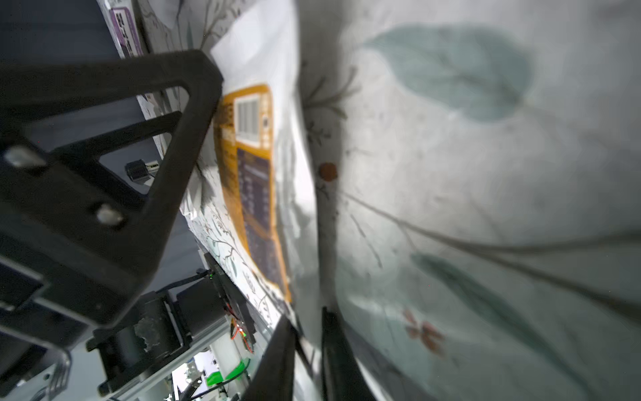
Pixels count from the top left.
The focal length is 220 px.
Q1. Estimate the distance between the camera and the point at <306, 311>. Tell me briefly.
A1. Estimated at 7.8 centimeters.

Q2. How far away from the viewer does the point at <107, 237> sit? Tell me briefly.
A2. Estimated at 6.8 centimeters.

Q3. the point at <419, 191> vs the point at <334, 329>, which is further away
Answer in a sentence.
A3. It's the point at <334, 329>.

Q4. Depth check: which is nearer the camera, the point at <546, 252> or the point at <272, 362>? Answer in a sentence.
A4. The point at <546, 252> is closer.

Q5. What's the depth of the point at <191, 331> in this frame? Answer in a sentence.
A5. It's 32.0 centimeters away.

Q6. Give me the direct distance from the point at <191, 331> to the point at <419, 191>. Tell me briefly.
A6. Around 38.0 centimeters.

